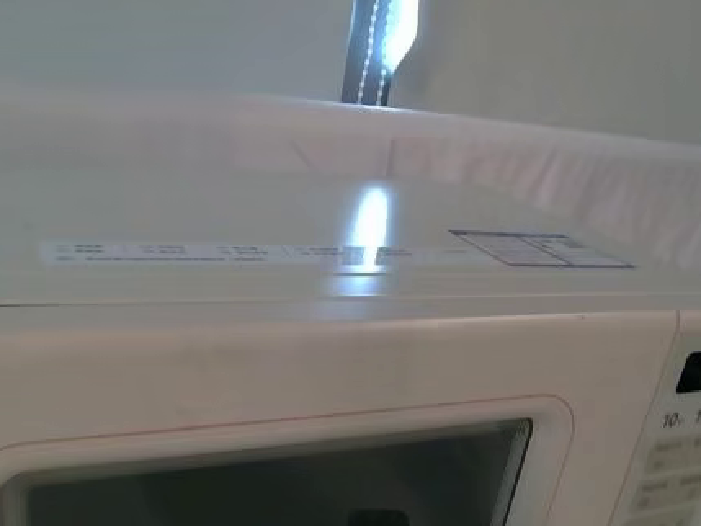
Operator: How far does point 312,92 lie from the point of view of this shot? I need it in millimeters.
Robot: Approx. 794 mm
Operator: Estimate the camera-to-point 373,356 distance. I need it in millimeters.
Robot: Approx. 246 mm
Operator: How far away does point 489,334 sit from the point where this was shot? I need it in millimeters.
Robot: Approx. 267 mm
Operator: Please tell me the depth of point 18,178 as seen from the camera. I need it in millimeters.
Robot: Approx. 362 mm
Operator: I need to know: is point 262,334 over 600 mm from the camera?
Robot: No
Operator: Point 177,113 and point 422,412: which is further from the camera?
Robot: Point 177,113
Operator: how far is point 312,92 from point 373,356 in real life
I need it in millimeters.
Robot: Approx. 601 mm
